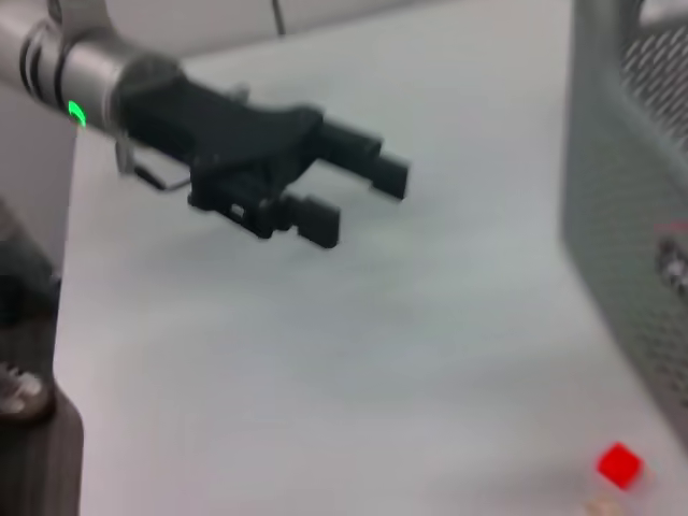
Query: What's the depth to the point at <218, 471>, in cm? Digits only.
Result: 36.6
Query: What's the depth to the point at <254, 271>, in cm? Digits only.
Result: 47.4
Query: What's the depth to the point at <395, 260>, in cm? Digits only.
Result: 46.1
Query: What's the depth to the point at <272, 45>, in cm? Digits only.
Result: 71.2
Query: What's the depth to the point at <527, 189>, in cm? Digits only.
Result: 49.3
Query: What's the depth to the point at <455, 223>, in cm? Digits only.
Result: 47.9
